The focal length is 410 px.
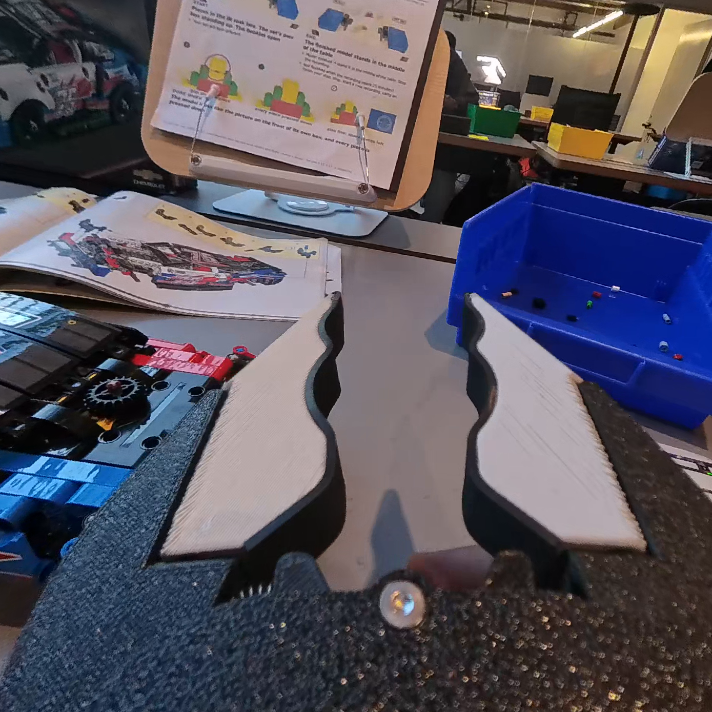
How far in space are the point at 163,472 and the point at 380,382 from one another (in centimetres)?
22.1

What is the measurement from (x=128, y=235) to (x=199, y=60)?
0.250 meters

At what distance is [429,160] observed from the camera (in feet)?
1.578

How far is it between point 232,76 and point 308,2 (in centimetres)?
12.4

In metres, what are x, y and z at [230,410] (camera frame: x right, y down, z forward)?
(-0.025, 0.011, 0.091)

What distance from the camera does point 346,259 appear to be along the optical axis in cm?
48.2

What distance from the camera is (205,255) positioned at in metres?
0.433

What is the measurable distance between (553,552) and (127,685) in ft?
0.183

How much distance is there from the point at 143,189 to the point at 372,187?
1.161ft

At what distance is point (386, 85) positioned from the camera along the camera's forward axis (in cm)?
47.5

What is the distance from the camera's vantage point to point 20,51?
56.5 centimetres

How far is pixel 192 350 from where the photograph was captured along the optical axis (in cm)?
22.7

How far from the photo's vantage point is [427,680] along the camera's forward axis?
46 mm

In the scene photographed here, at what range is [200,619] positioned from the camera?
0.178ft

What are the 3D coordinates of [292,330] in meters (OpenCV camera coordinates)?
(-0.016, -0.007, 0.116)

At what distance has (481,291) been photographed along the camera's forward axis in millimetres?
368

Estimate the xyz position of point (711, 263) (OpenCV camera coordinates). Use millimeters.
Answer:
(355, -93, 365)

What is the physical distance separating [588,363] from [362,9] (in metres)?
0.486
